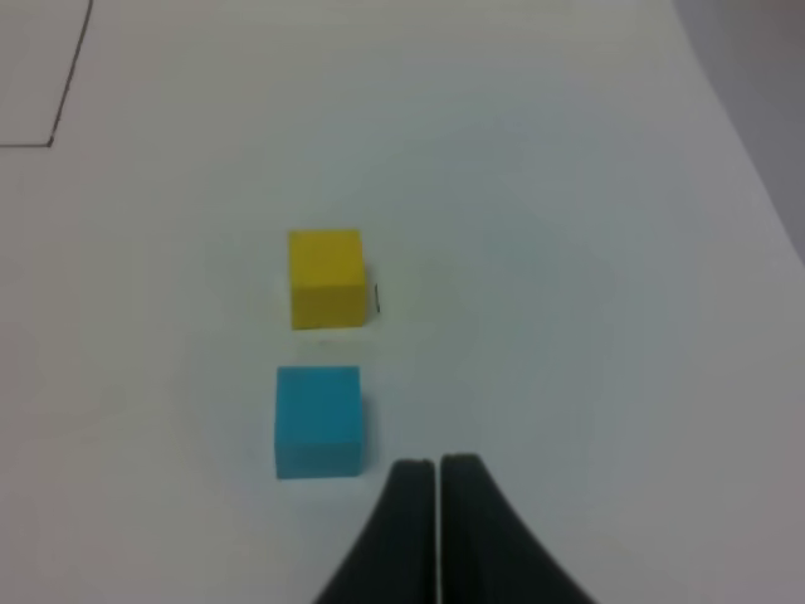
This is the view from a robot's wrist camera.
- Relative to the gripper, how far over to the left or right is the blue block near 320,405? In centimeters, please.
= 4.0 to the left
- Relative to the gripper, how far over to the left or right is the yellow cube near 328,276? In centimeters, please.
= 4.0 to the left
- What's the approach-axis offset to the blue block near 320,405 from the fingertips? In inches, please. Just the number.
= 7.9
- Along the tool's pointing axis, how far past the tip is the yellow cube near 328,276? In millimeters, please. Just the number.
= 265
